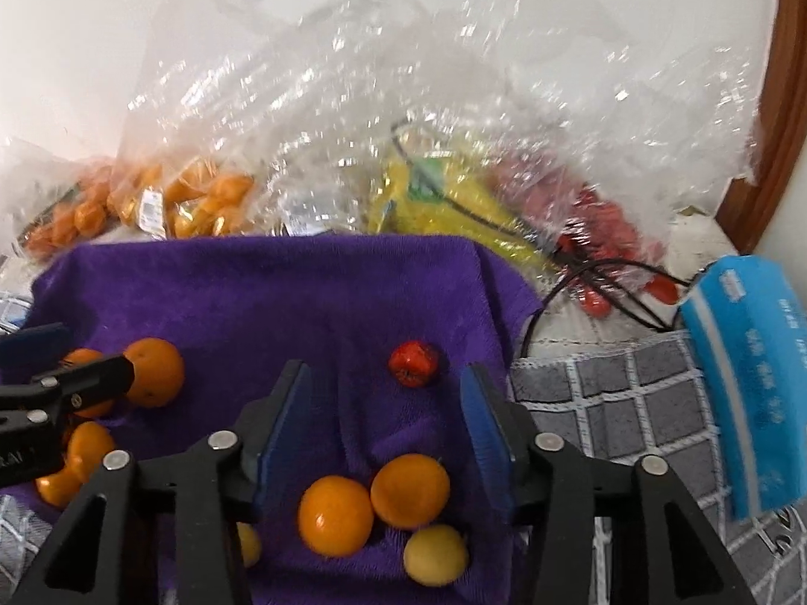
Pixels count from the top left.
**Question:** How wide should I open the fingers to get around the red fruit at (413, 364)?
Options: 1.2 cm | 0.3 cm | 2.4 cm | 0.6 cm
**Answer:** 2.4 cm

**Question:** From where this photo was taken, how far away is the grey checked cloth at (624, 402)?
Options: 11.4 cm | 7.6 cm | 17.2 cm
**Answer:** 17.2 cm

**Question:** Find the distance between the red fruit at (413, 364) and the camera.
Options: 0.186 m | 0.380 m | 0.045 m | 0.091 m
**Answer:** 0.186 m

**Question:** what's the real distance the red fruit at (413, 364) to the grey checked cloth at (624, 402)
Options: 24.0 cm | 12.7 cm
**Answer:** 12.7 cm

